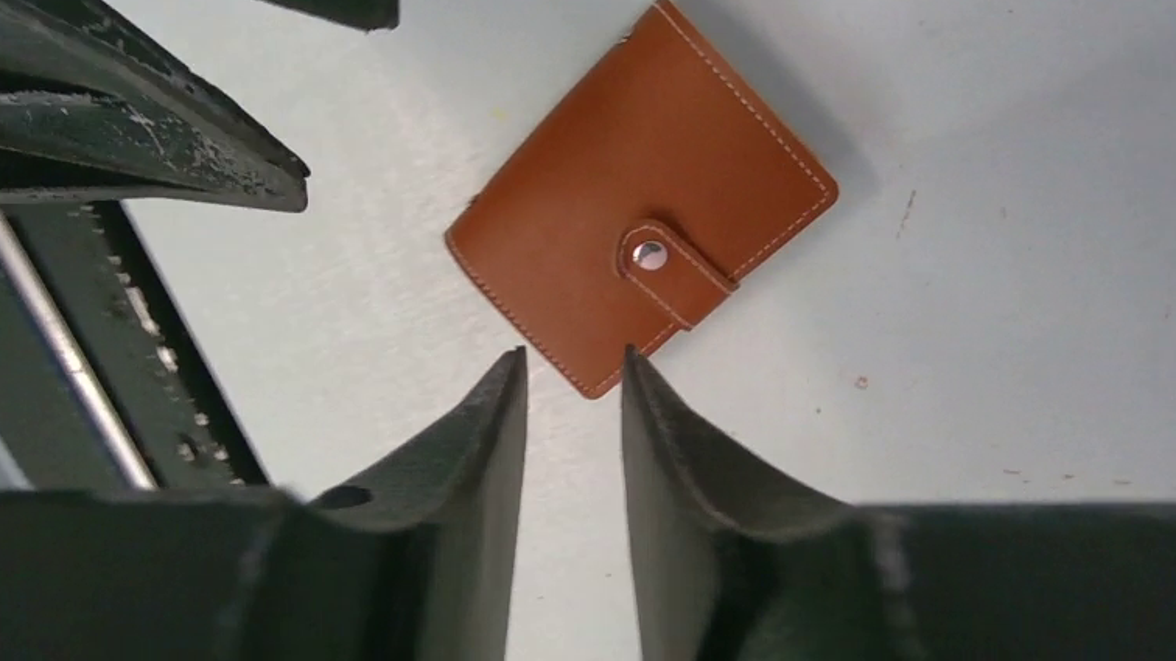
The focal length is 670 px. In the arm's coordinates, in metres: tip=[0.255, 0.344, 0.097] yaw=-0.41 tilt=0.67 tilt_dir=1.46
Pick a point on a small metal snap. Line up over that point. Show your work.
Small metal snap: at (649, 252)
Spot straight below the gripper: (620, 290)
Gap right in the picture ~ 0.009 m
Gap up in the picture ~ 0.013 m
Picture right, in the arm's axes = (cos(yaw), sin(yaw)) = (cos(-0.41), sin(-0.41)) = (0.917, -0.399)
Picture up, in the arm's axes = (-sin(yaw), cos(yaw)) = (0.399, 0.917)
Move = gap right * picture right + gap up * picture up = 0.009 * (0.917, -0.399) + 0.013 * (0.399, 0.917) = (0.013, 0.008) m
Target = tip + move = (0.255, 0.344) + (0.013, 0.008) = (0.268, 0.352) m
Length of the move = sqrt(0.013**2 + 0.008**2) = 0.015 m
Already lined up (within 0.02 m)? 0.015 < 0.02, so yes
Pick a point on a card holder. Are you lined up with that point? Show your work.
Card holder: at (658, 185)
Spot straight below the gripper: (620, 290)
Gap right in the picture ~ 0.011 m
Gap up in the picture ~ 0.033 m
Picture right, in the arm's axes = (cos(yaw), sin(yaw)) = (cos(-0.41), sin(-0.41)) = (0.917, -0.399)
Picture up, in the arm's axes = (-sin(yaw), cos(yaw)) = (0.399, 0.917)
Move = gap right * picture right + gap up * picture up = 0.011 * (0.917, -0.399) + 0.033 * (0.399, 0.917) = (0.023, 0.026) m
Target = tip + move = (0.255, 0.344) + (0.023, 0.026) = (0.278, 0.370) m
Length of the move = sqrt(0.023**2 + 0.026**2) = 0.035 m
Lined up (within 0.02 m)? 0.035 >= 0.02, so no
